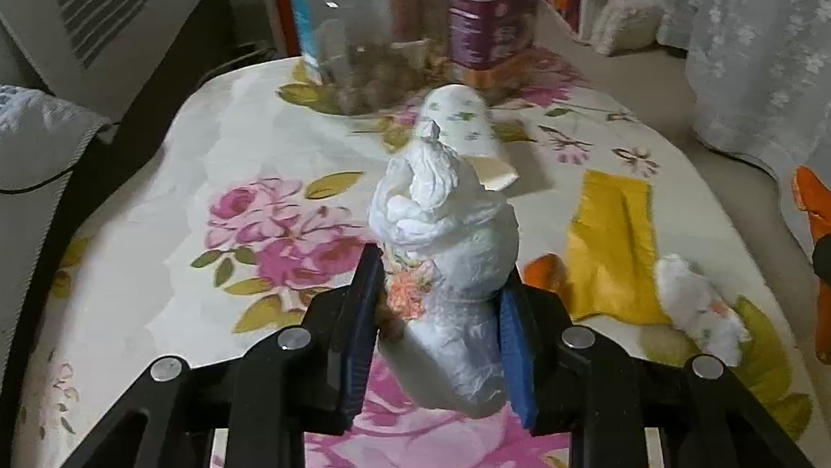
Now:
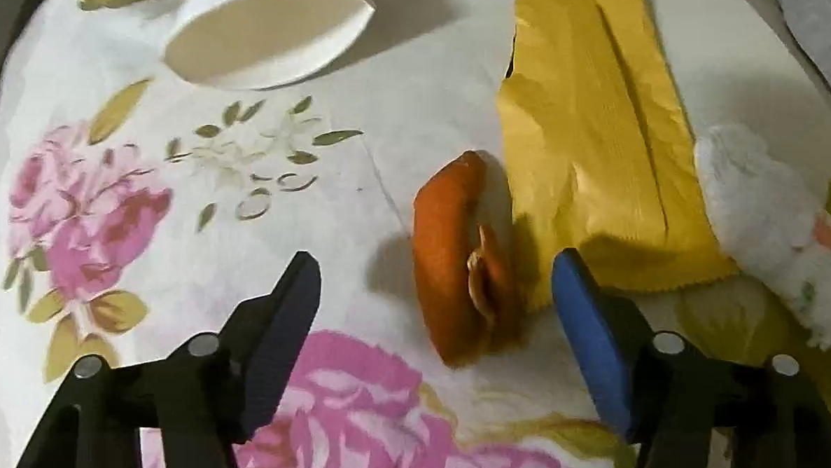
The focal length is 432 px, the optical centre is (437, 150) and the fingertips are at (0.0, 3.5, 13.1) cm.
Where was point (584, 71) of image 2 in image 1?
[610, 225]
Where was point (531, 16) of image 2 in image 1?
[589, 195]
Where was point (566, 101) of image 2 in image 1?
[600, 236]
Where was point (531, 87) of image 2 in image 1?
[584, 228]
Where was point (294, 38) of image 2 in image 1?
[471, 179]
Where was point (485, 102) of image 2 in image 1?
[561, 231]
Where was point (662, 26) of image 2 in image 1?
[656, 208]
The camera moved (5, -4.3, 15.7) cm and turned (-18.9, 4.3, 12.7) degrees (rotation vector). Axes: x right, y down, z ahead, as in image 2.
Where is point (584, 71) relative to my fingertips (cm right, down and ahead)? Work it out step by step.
Same point in image 1: (610, 225)
Lens distortion: too large to triangulate
Depth by eye ≈ 14.6 cm
Right of the camera ≈ 5.2 cm
Down from the camera ≈ -2.8 cm
Offset = (right, down, depth) - fingertips = (5.2, -2.8, 14.6) - (0.0, 3.5, 13.1) = (5.2, -6.3, 1.5) cm
Would closing now pinch that exact spot? no
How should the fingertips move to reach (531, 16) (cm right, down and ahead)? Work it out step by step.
Same point in image 1: (589, 195)
Lens distortion: too large to triangulate
Depth by eye ≈ 15.9 cm
Right of the camera ≈ 3.6 cm
Down from the camera ≈ -5.2 cm
Offset = (right, down, depth) - fingertips = (3.6, -5.2, 15.9) - (0.0, 3.5, 13.1) = (3.6, -8.7, 2.8) cm
Would closing now pinch that exact spot? no
